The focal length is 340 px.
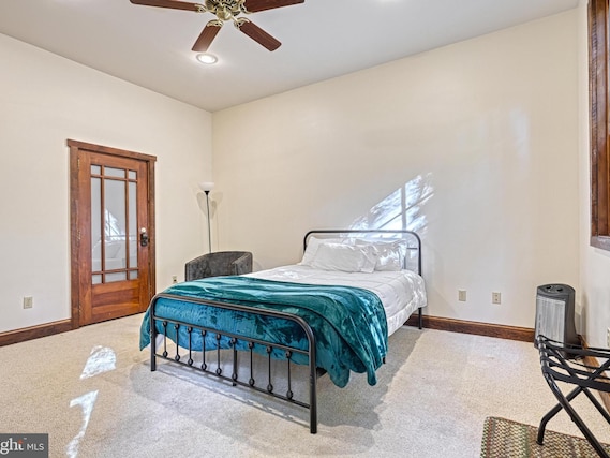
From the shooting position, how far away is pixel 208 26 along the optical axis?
2.59 meters

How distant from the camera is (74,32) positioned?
3278 mm

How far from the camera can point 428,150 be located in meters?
3.59

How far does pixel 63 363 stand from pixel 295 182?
3.04 m

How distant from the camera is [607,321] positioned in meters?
2.04

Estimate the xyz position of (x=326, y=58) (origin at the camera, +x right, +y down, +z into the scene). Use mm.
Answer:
(241, -1881, 3737)

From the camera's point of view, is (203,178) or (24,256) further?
(203,178)

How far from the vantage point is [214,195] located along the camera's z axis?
5.42 m

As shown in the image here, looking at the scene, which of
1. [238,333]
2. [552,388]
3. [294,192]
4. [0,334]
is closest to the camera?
[552,388]

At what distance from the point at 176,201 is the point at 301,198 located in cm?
187

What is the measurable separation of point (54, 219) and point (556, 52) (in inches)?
204

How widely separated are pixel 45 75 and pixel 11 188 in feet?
4.05

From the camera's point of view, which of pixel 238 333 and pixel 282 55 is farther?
pixel 282 55

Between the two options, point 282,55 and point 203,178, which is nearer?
point 282,55

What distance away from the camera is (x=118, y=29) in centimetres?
322

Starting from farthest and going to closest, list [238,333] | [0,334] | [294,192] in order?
[294,192] → [0,334] → [238,333]

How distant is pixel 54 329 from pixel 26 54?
2.81 metres

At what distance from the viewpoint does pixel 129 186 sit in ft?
14.5

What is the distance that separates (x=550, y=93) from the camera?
301 centimetres

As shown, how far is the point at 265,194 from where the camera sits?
486 centimetres

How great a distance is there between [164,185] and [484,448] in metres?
4.58

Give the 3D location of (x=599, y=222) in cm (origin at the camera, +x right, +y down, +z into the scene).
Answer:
(209, -5, 233)

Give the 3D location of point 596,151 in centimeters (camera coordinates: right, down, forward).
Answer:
(211, -56, 238)
